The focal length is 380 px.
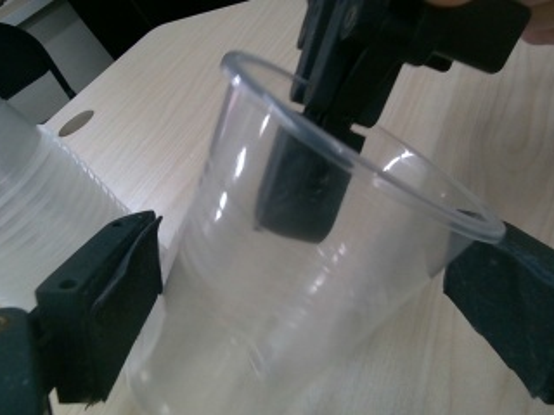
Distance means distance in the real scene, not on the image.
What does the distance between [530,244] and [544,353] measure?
2.2 cm

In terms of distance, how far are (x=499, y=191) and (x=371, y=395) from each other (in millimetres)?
105

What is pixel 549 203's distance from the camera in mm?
157

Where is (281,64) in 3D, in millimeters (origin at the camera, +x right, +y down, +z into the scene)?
(3, -126, 331)

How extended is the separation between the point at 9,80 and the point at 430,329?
3.571 ft

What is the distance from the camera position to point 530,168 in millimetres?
171

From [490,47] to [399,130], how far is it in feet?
0.41

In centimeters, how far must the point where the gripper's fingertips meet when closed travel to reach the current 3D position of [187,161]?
19.0

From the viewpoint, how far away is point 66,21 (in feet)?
4.61

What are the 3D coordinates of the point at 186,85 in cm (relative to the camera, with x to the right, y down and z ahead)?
(-9.4, -12.6, 38.5)

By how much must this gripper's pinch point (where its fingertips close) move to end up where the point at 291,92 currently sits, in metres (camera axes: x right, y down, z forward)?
(-0.001, -0.048, 0.019)

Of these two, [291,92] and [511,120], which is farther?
[511,120]

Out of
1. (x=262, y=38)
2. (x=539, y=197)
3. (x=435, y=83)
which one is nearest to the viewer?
(x=539, y=197)

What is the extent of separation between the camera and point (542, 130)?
0.598 ft

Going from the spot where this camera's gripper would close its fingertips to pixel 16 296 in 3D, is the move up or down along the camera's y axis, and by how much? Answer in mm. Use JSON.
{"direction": "down", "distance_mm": 30}

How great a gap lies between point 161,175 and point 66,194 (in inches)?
5.22

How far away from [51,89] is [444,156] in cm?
154.2

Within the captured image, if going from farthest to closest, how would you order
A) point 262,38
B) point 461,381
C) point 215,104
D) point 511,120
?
point 262,38 > point 215,104 > point 511,120 > point 461,381

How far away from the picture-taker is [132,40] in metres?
1.31

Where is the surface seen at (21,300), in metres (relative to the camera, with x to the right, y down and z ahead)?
(-0.109, 0.039, 0.155)

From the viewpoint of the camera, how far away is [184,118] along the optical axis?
1.101 feet

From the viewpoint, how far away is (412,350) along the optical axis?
0.455ft

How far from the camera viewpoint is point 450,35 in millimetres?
91

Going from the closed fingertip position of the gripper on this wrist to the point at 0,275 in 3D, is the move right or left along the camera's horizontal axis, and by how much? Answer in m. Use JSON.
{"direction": "left", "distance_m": 0.116}

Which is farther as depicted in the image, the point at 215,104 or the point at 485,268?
the point at 215,104

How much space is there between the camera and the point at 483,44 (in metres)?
0.10
